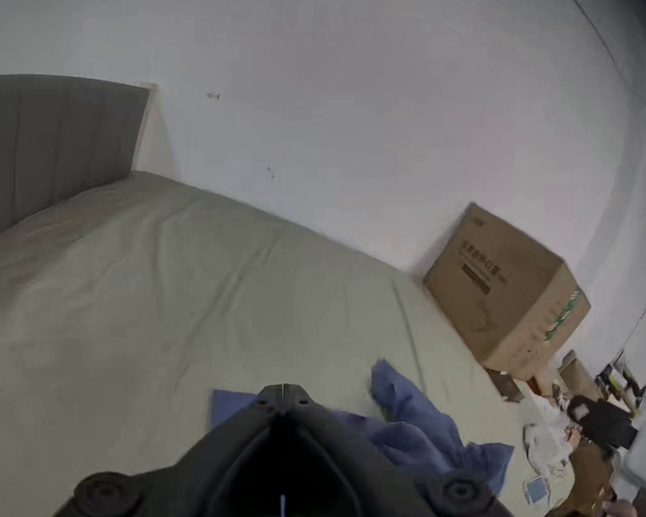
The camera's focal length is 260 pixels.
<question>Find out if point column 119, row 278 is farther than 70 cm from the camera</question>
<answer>No</answer>
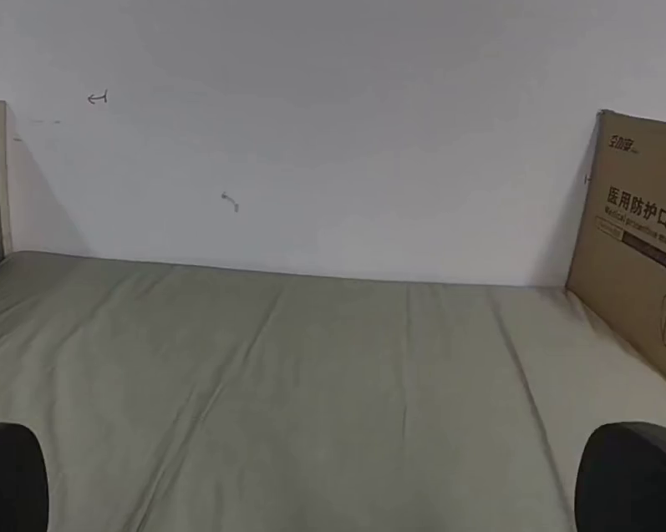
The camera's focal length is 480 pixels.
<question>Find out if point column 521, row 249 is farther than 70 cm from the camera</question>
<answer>Yes</answer>
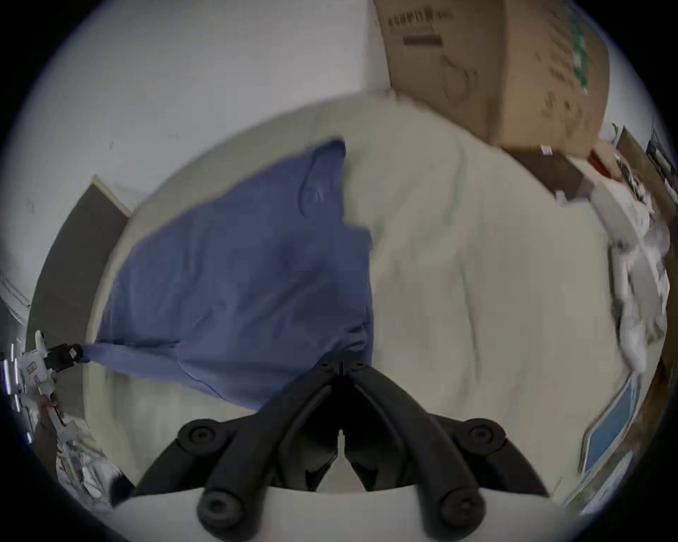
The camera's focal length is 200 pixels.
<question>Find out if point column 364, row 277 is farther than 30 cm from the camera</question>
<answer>No</answer>
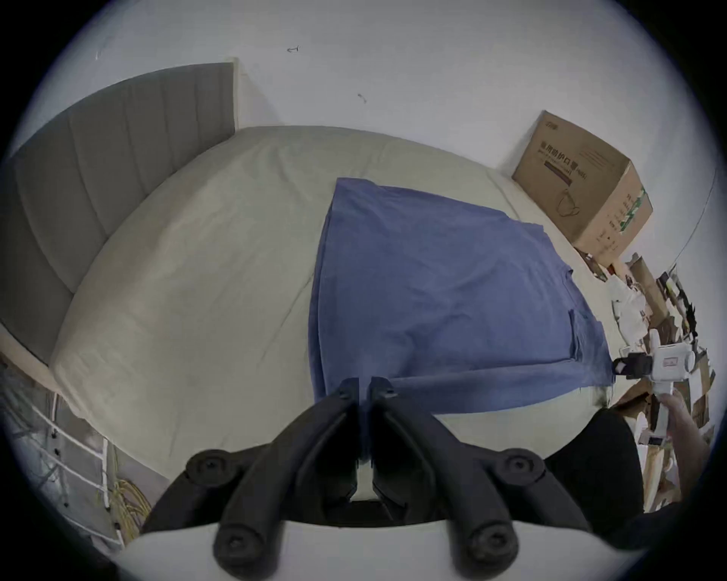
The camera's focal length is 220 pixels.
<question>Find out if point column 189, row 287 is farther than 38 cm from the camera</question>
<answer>No</answer>
